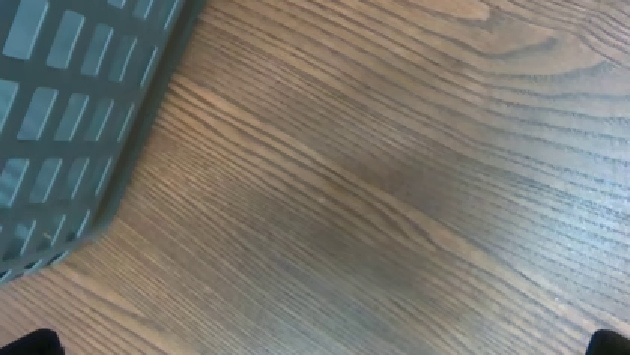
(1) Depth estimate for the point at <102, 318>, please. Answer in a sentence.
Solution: Looking through the camera, the point at <102, 318> is about 35.6cm away.
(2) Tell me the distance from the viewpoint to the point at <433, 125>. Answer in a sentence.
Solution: The estimated depth of the point at <433, 125> from the camera is 29.2cm.
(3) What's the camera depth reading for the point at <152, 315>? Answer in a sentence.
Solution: The camera sees the point at <152, 315> at a depth of 34.4cm.
